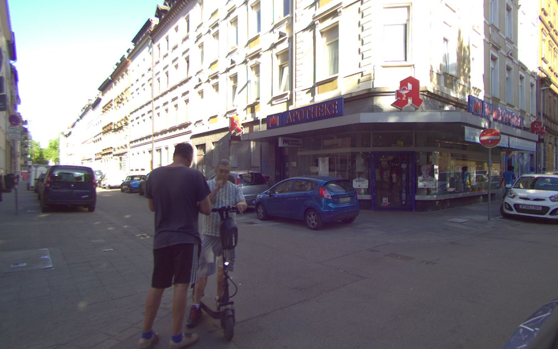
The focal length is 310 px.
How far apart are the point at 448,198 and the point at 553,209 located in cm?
368

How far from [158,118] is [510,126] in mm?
28907

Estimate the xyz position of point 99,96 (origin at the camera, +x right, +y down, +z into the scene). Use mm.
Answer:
(-31513, -13132, 54602)

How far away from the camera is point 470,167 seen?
51.8 ft

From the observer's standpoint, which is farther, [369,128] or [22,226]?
[369,128]

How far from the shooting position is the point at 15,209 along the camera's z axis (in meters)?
12.6

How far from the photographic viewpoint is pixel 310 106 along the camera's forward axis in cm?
1183

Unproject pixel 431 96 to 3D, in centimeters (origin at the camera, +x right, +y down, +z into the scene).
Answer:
(570, -280, 1152)

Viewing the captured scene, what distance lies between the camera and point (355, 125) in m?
11.1

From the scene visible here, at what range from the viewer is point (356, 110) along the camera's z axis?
1192 centimetres

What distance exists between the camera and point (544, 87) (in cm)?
2127

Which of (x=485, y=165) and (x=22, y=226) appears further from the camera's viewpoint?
(x=485, y=165)

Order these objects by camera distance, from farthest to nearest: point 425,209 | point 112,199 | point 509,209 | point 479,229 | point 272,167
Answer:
point 112,199, point 272,167, point 425,209, point 509,209, point 479,229

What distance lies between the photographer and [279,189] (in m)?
10.1

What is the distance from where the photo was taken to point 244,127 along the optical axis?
60.2 ft

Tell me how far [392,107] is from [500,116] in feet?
15.0

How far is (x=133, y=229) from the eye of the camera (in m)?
8.66

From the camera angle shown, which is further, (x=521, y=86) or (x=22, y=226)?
(x=521, y=86)

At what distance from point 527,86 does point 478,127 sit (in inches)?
542

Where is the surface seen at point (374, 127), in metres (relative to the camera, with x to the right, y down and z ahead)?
(3.60, -1.73, 11.73)

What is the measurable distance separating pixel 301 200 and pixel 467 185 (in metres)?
9.90

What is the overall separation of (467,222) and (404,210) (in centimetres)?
255

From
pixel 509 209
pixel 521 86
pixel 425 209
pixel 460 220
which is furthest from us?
pixel 521 86
